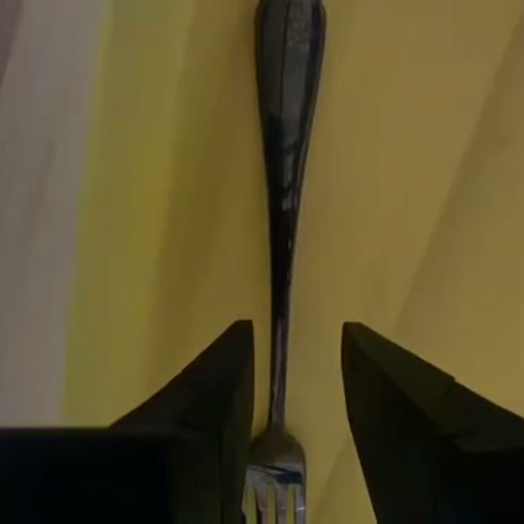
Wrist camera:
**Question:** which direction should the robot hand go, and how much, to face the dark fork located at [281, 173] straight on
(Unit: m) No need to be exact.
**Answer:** Left by 0.01 m and up by 0.03 m.

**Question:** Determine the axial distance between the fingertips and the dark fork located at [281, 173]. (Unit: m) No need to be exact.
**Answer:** 0.04 m.

